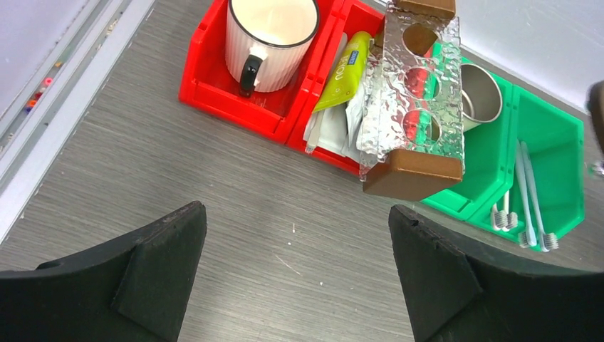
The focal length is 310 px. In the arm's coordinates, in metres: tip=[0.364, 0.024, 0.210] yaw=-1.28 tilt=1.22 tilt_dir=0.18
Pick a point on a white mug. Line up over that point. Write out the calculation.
White mug: at (271, 25)
Where the gripper would land: (246, 246)
Gap right in the picture ≈ 0.003 m
Gap up in the picture ≈ 0.223 m
Picture right, in the arm's axes = (cos(yaw), sin(yaw)) = (cos(-1.28), sin(-1.28)) = (0.287, -0.958)
Picture up, in the arm's axes = (-sin(yaw), cos(yaw)) = (0.958, 0.287)
Move = gap right × picture right + gap up × picture up = 0.003 × (0.287, -0.958) + 0.223 × (0.958, 0.287) = (0.214, 0.061) m
Target = tip + move = (0.364, 0.024) + (0.214, 0.061) = (0.578, 0.085) m
Length of the move = √(0.214² + 0.061²) = 0.223 m
Lined up already (within 0.02 m)? 0.223 ≥ 0.02, so no
